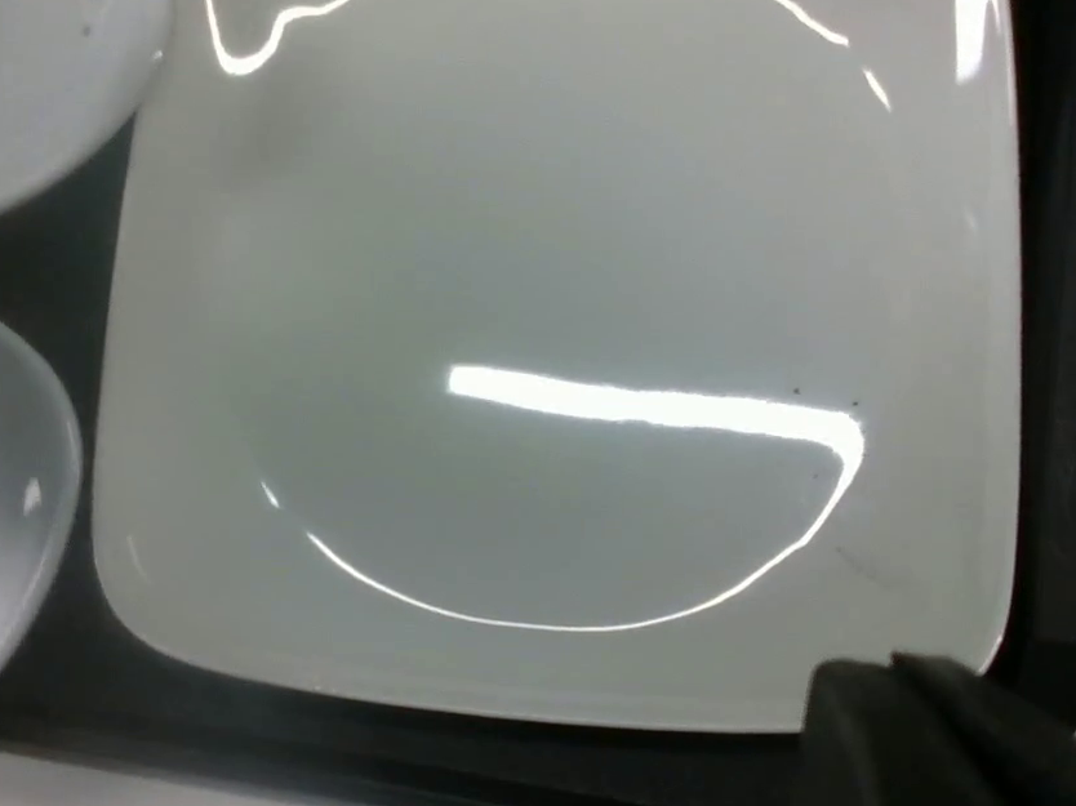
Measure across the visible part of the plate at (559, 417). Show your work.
Physical size: about 25.2 cm
Edges: (107, 346), (1018, 346)
Apparent size = 1018 - 107 = 911 px
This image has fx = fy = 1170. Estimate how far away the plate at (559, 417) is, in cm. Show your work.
Distance = focal length * physical size / apparent size = 1170 * 25.2 / 911 = 32.4 cm
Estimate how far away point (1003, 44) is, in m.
0.337
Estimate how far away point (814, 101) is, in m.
0.338
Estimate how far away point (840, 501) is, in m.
0.315
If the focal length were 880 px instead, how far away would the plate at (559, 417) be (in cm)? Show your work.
Distance = focal length * physical size / apparent size = 880 * 25.2 / 911 = 24.3 cm
